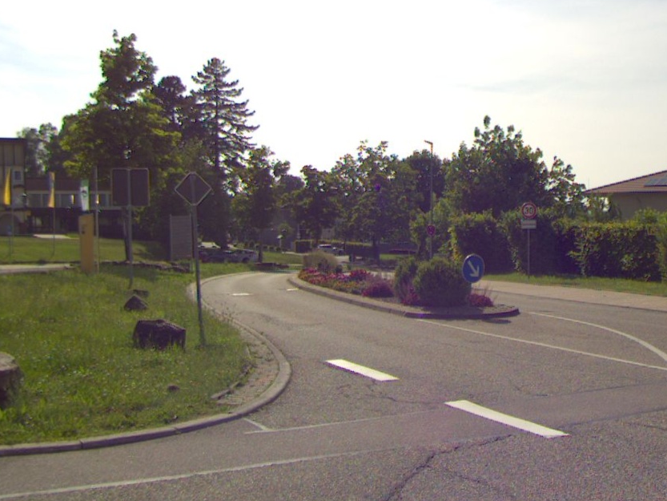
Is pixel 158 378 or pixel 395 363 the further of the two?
pixel 395 363

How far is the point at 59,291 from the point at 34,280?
5.87ft

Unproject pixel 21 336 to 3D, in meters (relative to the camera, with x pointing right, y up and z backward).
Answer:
(-3.85, -1.02, -10.18)

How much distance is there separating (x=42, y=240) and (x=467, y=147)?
154 feet

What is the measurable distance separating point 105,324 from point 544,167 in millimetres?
39041

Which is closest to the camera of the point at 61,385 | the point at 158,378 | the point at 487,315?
the point at 61,385

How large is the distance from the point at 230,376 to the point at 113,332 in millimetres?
2706

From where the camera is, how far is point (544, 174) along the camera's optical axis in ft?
152

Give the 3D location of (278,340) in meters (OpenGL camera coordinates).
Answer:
(-0.82, -1.31, -12.12)

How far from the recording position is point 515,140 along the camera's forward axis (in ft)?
148

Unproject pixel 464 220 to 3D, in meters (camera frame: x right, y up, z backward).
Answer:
(6.69, 1.50, -39.38)

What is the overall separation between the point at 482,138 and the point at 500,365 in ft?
122

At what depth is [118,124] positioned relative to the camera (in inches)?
1374

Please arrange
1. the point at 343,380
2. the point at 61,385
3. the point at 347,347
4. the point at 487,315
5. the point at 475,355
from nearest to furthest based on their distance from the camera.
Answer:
the point at 61,385 < the point at 343,380 < the point at 475,355 < the point at 347,347 < the point at 487,315

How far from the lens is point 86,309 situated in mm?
13678

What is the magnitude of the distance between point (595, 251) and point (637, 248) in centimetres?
302

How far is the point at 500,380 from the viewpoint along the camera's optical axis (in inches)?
341

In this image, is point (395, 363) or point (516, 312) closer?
point (395, 363)

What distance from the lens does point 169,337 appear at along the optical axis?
1025 centimetres

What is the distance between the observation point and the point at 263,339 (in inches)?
464

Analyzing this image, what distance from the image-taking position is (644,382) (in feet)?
27.6

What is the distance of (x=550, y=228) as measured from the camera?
33892 millimetres

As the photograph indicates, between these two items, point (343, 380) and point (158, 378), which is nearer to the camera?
point (158, 378)
